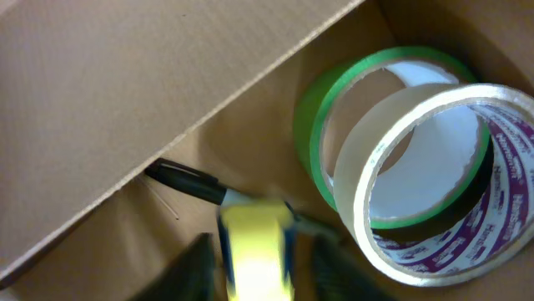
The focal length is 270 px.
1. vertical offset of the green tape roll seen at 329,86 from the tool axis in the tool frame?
1.7 inches up.
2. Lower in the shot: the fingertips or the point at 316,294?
The point at 316,294.
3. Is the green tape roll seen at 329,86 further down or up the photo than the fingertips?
Up.
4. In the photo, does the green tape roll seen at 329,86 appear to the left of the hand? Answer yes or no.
No.
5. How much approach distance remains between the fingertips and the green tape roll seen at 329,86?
2.2 inches.
